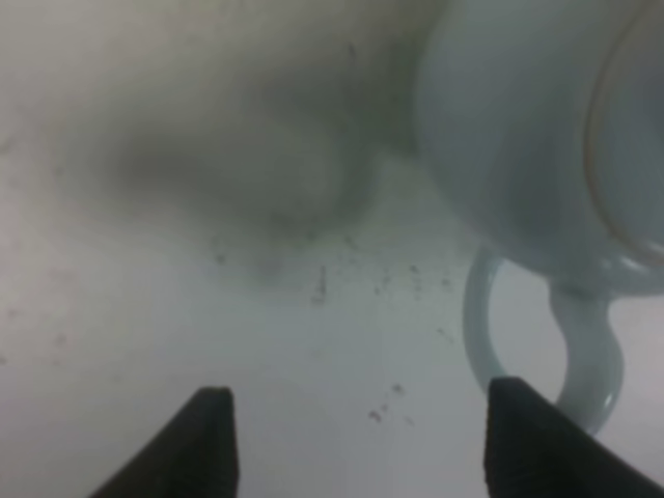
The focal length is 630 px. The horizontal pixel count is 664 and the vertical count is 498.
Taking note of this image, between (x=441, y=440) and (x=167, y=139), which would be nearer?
(x=167, y=139)

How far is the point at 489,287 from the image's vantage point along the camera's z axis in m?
0.183

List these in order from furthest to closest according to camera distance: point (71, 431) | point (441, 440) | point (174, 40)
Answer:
point (441, 440), point (71, 431), point (174, 40)

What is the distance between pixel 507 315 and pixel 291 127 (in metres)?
0.086

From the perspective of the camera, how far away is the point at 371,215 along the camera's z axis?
0.548 ft

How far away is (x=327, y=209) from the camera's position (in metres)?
0.164

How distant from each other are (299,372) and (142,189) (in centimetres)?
6.6

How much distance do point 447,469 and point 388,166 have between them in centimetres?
10.0

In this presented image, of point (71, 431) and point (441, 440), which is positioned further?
point (441, 440)

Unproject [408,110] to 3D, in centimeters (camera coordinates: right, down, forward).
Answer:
(1.9, -3.6, 16.0)

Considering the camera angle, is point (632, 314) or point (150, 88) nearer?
point (150, 88)

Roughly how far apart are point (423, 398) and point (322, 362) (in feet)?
0.115

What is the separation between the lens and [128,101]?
14.5 centimetres

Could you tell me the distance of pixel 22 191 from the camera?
146mm

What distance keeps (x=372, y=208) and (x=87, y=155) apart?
7.1 centimetres

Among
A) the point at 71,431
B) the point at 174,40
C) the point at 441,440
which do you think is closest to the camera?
the point at 174,40

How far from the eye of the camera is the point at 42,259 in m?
0.151

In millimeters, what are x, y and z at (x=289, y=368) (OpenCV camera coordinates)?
(-12, 33, 176)

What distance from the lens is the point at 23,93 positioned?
0.139 m

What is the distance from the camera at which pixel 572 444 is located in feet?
0.310

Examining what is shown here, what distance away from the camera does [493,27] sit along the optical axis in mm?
154

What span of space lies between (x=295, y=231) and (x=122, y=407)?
6.5 centimetres

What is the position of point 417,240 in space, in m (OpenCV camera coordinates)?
(0.023, -0.003, 0.173)
